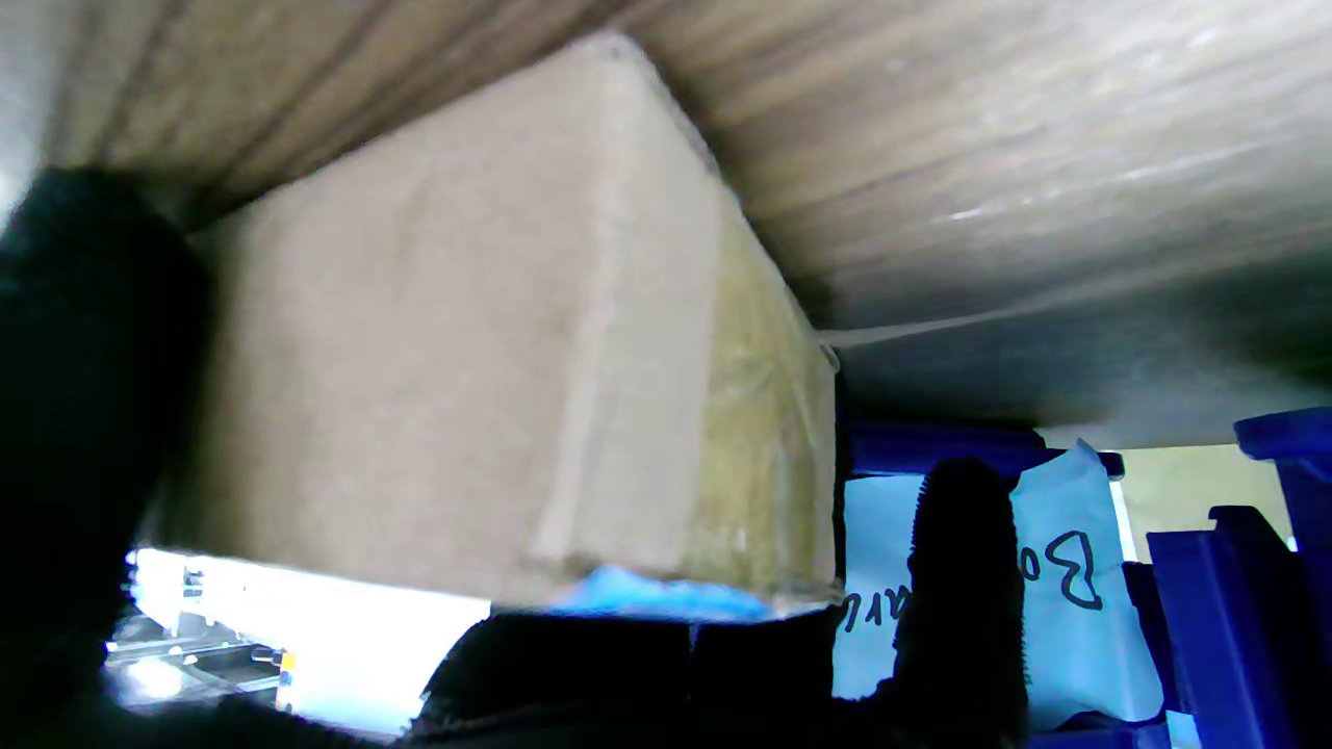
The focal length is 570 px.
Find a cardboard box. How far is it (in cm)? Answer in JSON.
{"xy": [468, 364], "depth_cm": 4.7}
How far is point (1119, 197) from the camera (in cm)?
6.6
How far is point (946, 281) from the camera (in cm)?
9.0
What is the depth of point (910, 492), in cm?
20.4
